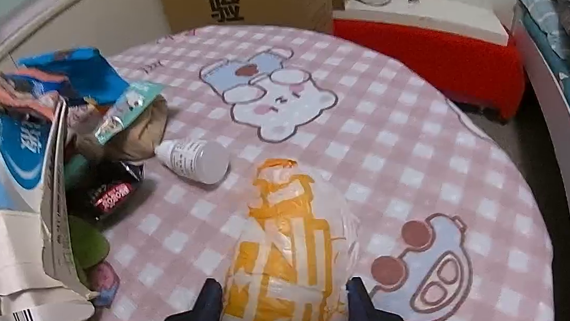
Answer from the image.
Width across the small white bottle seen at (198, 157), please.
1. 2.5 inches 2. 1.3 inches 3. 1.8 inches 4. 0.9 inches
4
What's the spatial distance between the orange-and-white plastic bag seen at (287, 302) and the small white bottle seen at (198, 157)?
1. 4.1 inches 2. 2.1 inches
1
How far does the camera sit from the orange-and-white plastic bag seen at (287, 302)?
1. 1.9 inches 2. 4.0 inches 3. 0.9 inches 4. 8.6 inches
2
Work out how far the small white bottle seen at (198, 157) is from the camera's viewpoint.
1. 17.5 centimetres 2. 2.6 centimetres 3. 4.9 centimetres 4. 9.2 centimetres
1
